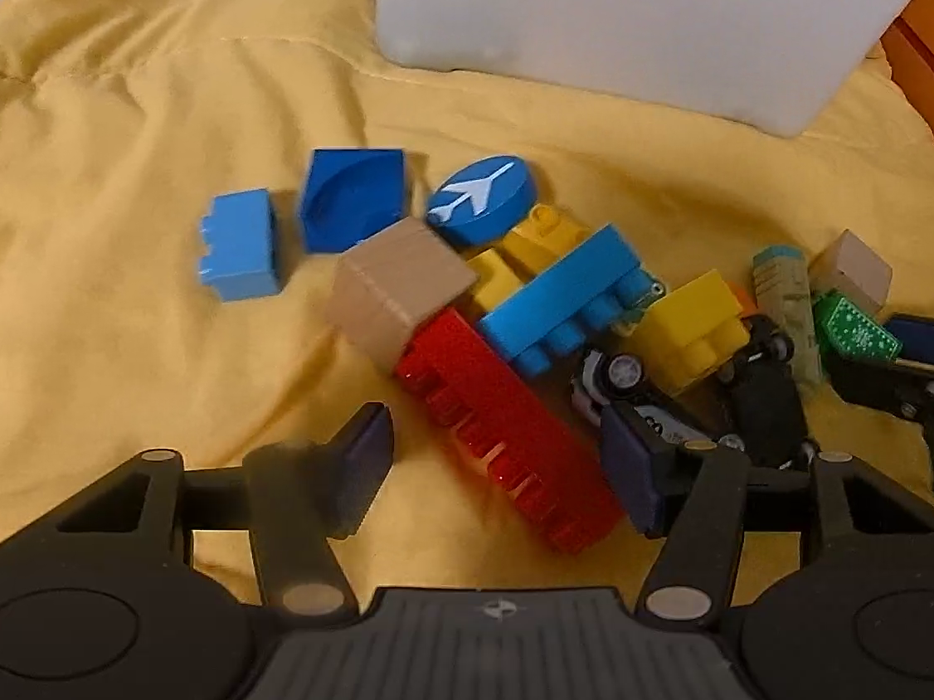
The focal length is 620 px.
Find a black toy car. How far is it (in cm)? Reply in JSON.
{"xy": [763, 394], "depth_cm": 18.1}
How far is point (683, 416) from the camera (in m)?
0.17
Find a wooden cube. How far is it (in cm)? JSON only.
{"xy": [400, 298], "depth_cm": 16.3}
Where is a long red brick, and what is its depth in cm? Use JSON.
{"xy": [518, 435], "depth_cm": 15.6}
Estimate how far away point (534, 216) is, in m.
0.20
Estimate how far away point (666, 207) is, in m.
0.24
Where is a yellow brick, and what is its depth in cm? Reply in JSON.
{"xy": [693, 331], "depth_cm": 16.6}
